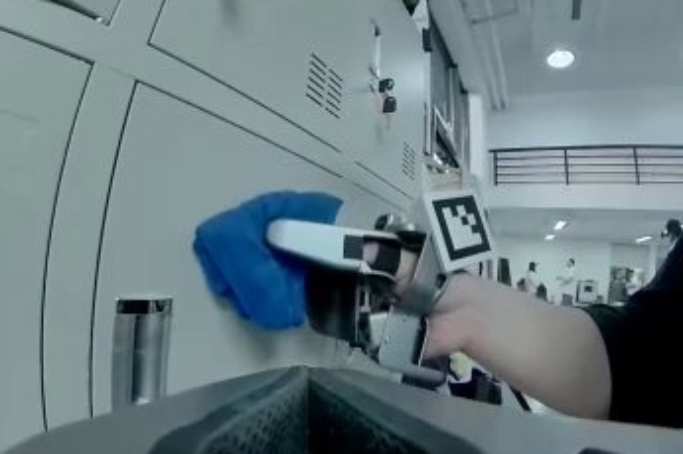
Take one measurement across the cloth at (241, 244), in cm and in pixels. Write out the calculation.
Actual span ≈ 8.7 cm
Endpoints: (195, 230), (303, 263)
Span in the image = sqrt((303 - 195)^2 + (263 - 230)^2) = 113 px
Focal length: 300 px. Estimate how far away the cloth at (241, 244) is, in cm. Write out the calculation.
Depth = focal length * actual span / span in the image = 300 * 8.7 / 113 = 23.1 cm
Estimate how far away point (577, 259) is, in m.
4.632
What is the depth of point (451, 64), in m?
4.211
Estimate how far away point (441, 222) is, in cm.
22.4
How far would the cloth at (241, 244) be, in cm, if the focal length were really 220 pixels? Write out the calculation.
Depth = focal length * actual span / span in the image = 220 * 8.7 / 113 = 16.9 cm
